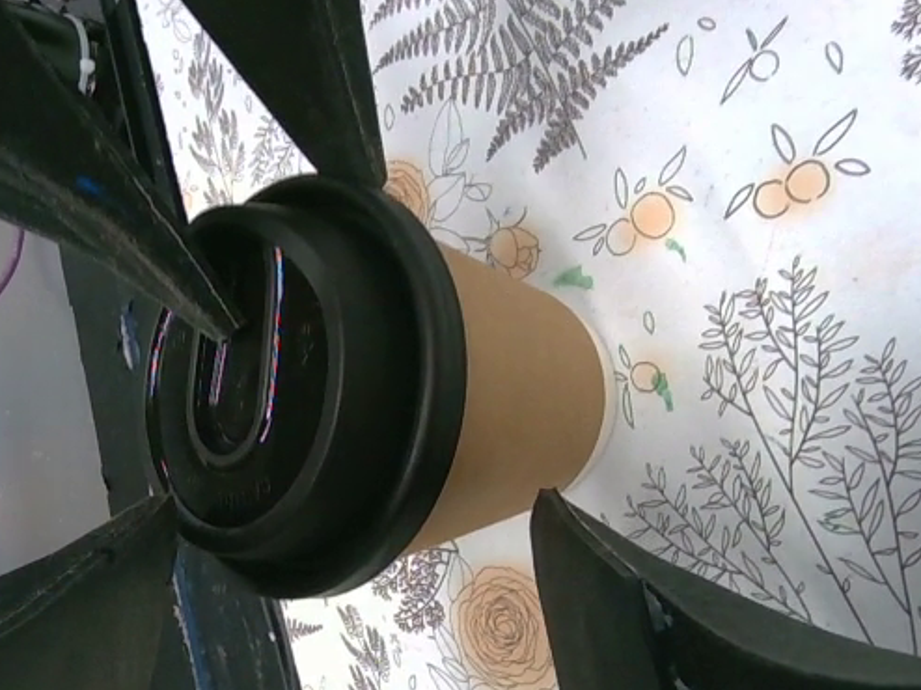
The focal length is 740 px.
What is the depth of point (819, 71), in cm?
16.7
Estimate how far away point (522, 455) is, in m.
0.17
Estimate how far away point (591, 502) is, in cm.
20.7
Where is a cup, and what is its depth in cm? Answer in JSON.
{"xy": [399, 396], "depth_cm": 13.1}
